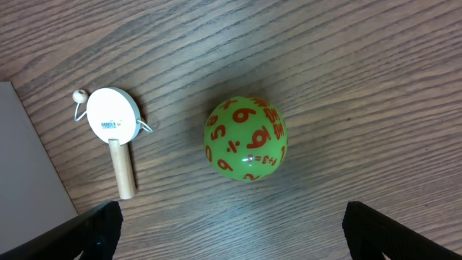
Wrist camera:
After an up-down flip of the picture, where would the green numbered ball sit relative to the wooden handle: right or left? Right
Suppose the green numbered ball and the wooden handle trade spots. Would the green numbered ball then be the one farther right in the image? No
